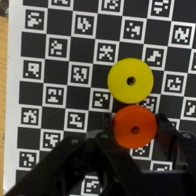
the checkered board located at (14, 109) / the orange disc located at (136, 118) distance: 0.10 metres.
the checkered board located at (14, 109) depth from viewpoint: 0.17 metres.
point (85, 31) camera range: 0.16 metres.
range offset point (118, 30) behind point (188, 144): 0.05 metres.
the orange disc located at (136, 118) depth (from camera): 0.15 metres.
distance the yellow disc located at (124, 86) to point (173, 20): 0.07 metres.
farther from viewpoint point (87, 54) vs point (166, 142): Point (87, 54).
